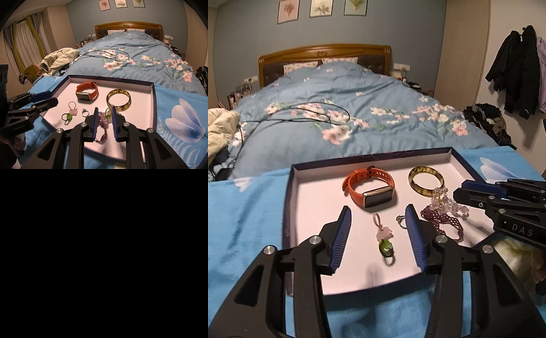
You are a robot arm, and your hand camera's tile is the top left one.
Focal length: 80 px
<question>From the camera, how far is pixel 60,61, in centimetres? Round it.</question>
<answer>70cm</answer>
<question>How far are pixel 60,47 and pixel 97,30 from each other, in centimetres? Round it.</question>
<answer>123cm</answer>
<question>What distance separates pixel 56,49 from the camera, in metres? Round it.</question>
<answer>1.88m</answer>
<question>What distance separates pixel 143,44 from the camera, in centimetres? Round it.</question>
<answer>86cm</answer>
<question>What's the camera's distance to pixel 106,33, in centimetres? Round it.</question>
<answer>175cm</answer>
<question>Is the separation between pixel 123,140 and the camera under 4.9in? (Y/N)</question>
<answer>Y</answer>
